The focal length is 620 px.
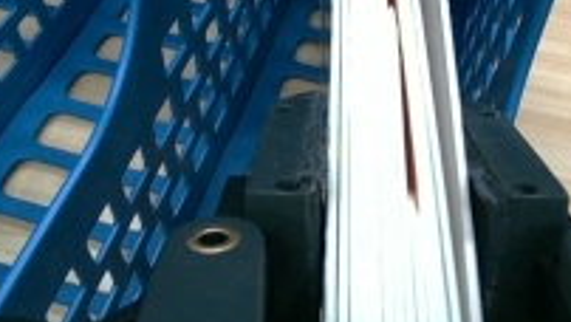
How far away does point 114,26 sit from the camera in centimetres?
27.4

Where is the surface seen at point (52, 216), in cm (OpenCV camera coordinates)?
(-3.7, 0.9, 10.2)

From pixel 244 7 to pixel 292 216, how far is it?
0.150 meters

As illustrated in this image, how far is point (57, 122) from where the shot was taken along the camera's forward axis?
9.65 inches

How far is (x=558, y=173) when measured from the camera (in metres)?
0.237

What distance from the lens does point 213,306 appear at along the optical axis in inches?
2.47

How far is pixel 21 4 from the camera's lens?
229 mm

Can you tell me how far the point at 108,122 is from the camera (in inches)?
5.29

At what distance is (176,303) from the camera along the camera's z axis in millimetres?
63

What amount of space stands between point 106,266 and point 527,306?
10.5cm

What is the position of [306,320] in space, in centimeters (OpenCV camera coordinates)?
(0.3, 2.1, 8.1)

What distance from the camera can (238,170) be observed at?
0.756ft

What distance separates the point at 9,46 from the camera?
252 millimetres

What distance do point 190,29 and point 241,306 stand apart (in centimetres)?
11.8

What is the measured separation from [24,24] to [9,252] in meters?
0.101

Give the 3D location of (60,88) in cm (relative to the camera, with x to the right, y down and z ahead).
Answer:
(-9.0, -2.9, 25.3)
